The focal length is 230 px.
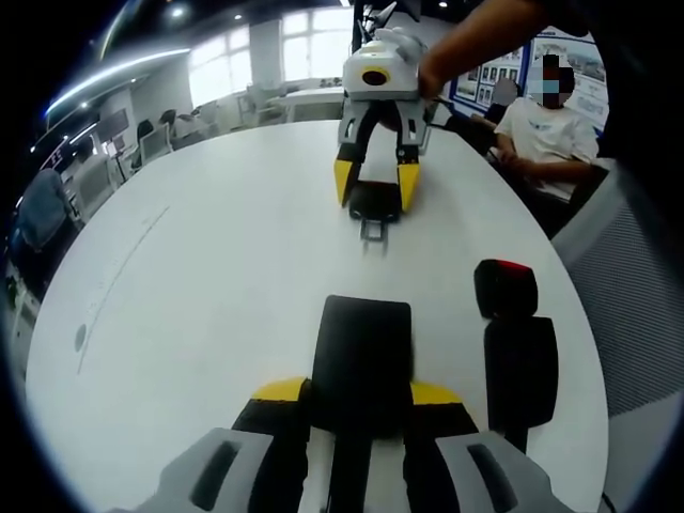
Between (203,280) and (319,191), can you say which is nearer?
(203,280)

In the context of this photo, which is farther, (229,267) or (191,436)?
(229,267)

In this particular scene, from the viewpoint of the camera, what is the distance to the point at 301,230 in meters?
0.217

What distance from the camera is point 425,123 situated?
7.73 inches

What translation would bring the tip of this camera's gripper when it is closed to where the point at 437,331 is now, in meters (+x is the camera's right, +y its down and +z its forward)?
(0.057, -0.017, 0.033)

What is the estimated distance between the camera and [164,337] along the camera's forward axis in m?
0.137

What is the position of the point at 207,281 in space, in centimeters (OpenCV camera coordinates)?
(-13.1, 0.8, 17.6)

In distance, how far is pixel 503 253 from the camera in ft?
0.653

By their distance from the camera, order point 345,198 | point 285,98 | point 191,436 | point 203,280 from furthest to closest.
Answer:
1. point 285,98
2. point 345,198
3. point 203,280
4. point 191,436

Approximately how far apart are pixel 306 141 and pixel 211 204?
25.3 cm

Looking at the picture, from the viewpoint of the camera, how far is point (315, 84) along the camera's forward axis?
2.667 m

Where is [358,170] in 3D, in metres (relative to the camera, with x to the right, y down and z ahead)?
(0.007, -0.118, 0.240)

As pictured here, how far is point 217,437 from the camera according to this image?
4.9 cm

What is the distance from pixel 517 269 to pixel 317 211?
0.202 meters

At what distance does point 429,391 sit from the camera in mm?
90

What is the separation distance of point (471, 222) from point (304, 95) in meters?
1.917

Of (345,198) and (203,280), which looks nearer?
(203,280)

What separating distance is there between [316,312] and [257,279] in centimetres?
6.2

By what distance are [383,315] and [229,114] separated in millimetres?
4578

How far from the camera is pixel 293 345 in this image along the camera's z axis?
142 mm

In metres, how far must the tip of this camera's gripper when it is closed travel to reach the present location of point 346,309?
0.040

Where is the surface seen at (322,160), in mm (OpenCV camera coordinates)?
(-48, -181, 330)

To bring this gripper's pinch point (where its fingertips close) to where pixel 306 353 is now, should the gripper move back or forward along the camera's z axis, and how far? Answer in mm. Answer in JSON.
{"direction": "forward", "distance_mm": 24}

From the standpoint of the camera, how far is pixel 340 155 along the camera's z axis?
22.5 cm

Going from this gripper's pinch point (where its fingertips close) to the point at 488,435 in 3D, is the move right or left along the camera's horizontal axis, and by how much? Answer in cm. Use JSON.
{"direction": "right", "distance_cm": 4.3}

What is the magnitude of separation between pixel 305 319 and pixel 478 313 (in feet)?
0.434

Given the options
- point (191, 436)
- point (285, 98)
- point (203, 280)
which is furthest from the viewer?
point (285, 98)
